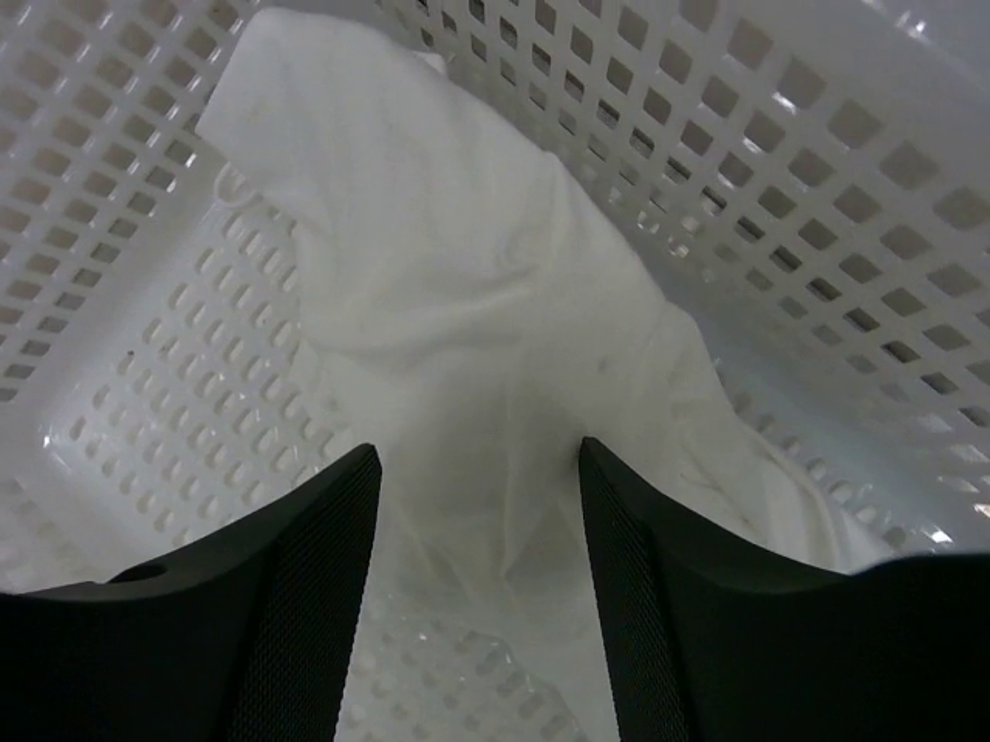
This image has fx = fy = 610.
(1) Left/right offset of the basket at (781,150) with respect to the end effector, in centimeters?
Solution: Looks like 6.0 cm right.
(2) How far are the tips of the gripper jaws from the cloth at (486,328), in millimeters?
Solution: My estimate: 32 mm.
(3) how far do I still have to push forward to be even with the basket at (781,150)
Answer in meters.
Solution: Still 0.026 m.
